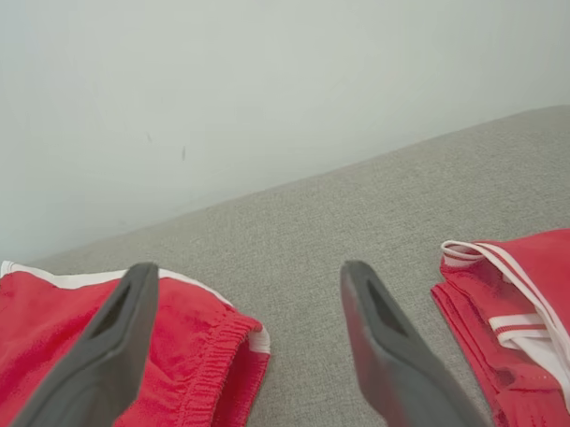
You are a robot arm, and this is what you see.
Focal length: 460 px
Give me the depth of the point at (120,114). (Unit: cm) 54.2 cm.
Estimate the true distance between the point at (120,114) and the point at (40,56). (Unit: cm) Roughly 10.3 cm in a straight line.
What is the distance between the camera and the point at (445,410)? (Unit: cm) It's roughly 7.1 cm from the lens.
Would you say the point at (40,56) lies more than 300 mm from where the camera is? Yep.
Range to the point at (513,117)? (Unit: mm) 472 mm.
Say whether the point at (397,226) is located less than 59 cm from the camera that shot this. Yep.
